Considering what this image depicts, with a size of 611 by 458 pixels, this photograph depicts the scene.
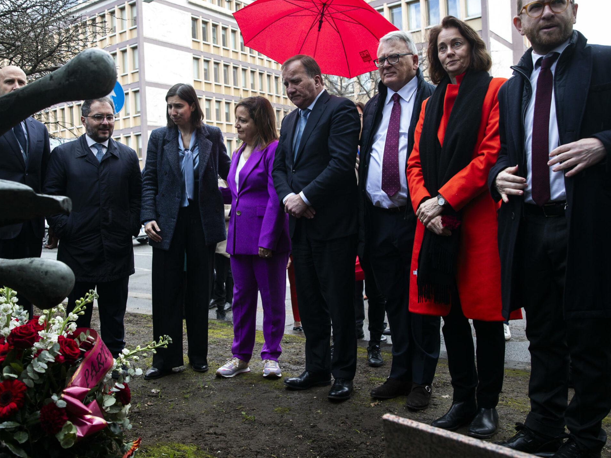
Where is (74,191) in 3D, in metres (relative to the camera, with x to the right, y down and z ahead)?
(-1.65, -0.27, 4.35)

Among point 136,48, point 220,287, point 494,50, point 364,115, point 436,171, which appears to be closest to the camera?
point 436,171

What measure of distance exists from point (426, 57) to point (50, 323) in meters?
2.55

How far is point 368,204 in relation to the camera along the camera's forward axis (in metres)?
4.02

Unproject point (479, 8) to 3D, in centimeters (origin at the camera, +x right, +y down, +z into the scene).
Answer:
(1126, -1431, 4035)

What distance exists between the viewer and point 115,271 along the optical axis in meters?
4.37

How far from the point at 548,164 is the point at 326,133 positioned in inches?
68.4

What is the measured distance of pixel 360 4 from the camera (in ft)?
16.0

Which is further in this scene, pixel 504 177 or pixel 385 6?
pixel 385 6

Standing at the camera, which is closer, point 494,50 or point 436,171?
point 436,171

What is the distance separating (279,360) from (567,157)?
2986 mm

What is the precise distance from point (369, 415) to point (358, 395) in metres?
0.41

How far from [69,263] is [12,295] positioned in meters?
1.60

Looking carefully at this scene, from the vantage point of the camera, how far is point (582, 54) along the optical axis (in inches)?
109

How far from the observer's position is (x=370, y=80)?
27837 mm

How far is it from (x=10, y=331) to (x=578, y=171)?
244 centimetres

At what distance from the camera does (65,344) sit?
248 cm

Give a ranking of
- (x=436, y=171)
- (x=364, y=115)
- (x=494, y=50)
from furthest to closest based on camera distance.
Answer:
1. (x=494, y=50)
2. (x=364, y=115)
3. (x=436, y=171)

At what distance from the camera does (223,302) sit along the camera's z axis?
313 inches

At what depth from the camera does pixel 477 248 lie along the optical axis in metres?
3.30

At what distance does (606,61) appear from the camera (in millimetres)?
2701

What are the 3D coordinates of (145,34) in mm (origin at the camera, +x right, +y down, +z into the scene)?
(-12457, -15126, 47325)
